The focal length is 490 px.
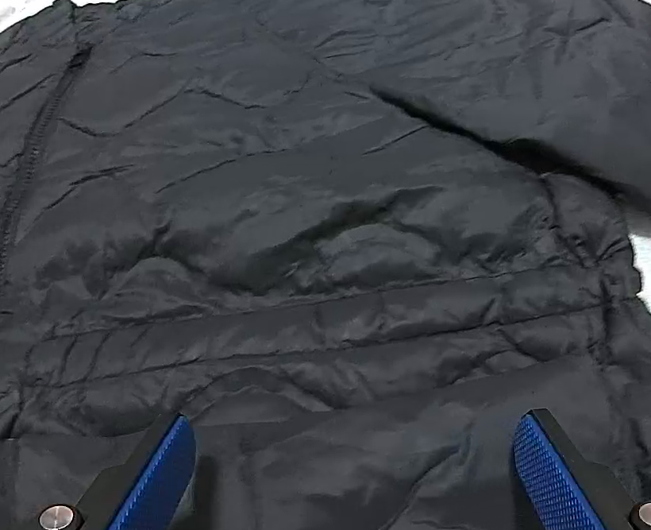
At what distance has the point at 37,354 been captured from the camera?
0.553 feet

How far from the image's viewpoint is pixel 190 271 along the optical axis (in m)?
0.187

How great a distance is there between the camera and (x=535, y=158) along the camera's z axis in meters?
0.199

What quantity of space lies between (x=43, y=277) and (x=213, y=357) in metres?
0.100

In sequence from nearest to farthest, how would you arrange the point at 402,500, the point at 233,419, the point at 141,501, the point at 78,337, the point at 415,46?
the point at 141,501, the point at 402,500, the point at 233,419, the point at 78,337, the point at 415,46

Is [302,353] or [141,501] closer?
[141,501]

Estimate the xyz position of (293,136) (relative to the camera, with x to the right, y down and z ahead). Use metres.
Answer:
(-0.015, -0.058, 0.215)

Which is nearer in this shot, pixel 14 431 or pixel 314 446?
pixel 314 446

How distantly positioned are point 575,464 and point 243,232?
0.141 metres

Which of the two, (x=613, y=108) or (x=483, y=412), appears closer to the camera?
(x=483, y=412)

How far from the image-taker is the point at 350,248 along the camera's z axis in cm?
18.0

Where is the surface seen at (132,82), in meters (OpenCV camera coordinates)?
(-0.117, -0.111, 0.267)

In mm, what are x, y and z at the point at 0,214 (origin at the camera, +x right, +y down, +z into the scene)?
(-175, -29, 221)

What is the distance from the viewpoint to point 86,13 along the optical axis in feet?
1.181

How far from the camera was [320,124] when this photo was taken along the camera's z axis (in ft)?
0.715

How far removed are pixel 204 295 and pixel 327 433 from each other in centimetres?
7.8

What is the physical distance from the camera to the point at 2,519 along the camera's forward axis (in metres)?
0.128

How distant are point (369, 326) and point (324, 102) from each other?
11.9 centimetres

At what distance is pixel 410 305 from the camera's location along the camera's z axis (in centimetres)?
16.6

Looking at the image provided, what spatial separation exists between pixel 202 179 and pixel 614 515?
0.624 feet

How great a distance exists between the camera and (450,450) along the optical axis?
0.396 feet

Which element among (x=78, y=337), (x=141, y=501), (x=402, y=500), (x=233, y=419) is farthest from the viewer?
(x=78, y=337)

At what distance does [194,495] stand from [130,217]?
0.410 ft
